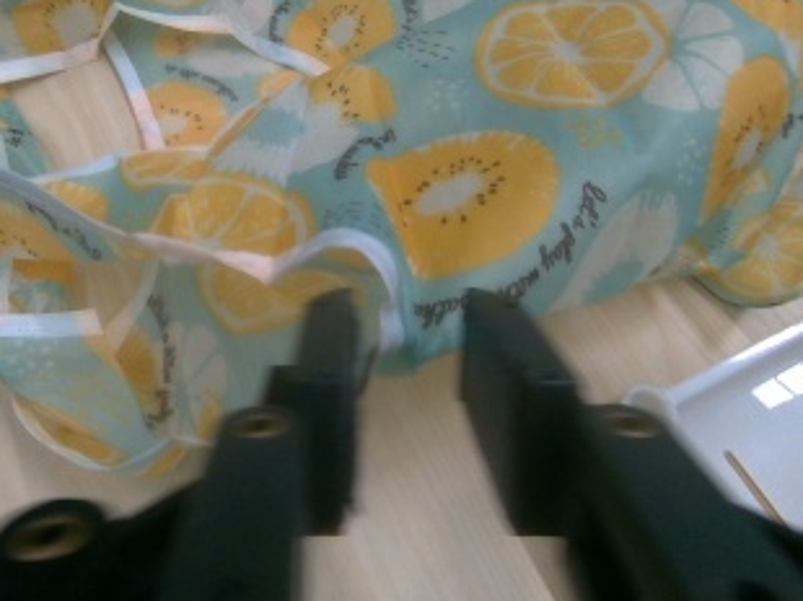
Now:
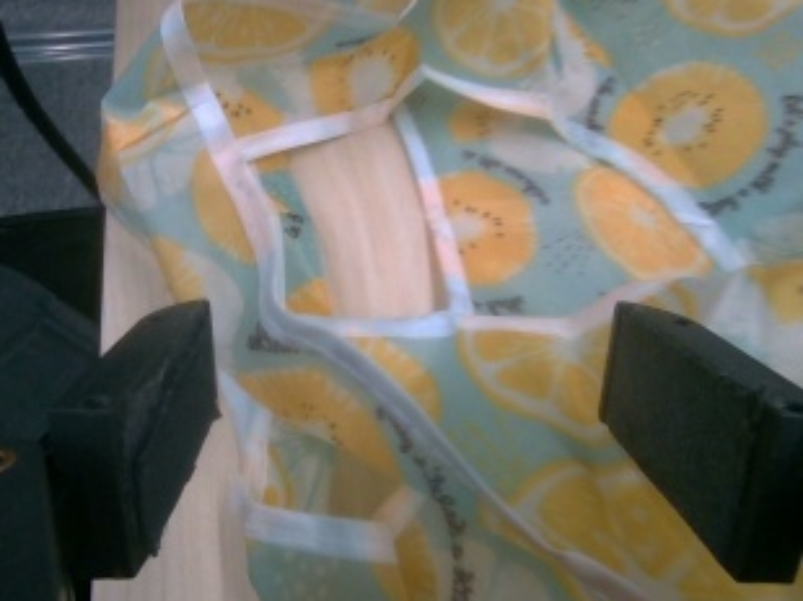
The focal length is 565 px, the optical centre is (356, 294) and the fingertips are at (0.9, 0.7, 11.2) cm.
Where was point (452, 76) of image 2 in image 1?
[145, 10]
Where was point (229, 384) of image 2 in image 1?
out of view
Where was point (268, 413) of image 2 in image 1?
out of view
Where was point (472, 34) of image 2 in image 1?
out of view
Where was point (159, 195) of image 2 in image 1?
out of view
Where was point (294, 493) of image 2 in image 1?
[26, 311]
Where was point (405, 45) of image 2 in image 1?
out of view
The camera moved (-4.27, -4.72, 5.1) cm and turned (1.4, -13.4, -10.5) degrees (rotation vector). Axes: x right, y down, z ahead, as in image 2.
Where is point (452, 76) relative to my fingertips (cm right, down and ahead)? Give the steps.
Same point in image 1: (145, 10)
Lens distortion: small
Corrected for the turn = (145, 10) rotated by (-1.4, 13.4, 10.5) degrees = (336, 20)
Shift in x = 336 - 452 = -116 px
Pixels from centre = 336 - 356 = -20 px
Depth = (focal length × move right - pixels from centre × move ahead) / shift = (565 × (-4.27) - (-20) × 5.1) / (-116) = (-2412.55 - (-102)) / (-116) = -2310.55 / (-116) = 19.9 cm
Right of the camera = (x - centre x) × depth / focal length = (452 - 356) × 19.9 / 565 = 3.4 cm
Down from the camera = (y - centre y) × depth / focal length = (76 - 294) × 19.9 / 565 = -7.7 cm
Offset = (right, down, depth) - fingertips = (3.4, -7.7, 19.9) - (0.9, 0.7, 11.2) = (2.5, -8.4, 8.7) cm
Between the fingers? no
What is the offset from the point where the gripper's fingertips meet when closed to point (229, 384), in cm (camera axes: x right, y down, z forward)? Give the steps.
Same point in image 1: out of view, so can't triangulate
Estimated depth ≈ 14.2 cm
Right of the camera = (x - centre x) × depth / focal length = (229 - 356) × 14.2 / 565 = -3.2 cm
Down from the camera = (y - centre y) × depth / focal length = (384 - 294) × 14.2 / 565 = 2.3 cm
Offset = (right, down, depth) - fingertips = (-3.2, 2.3, 14.2) - (0.9, 0.7, 11.2) = (-4.1, 1.6, 3.0) cm
Between the fingers? no
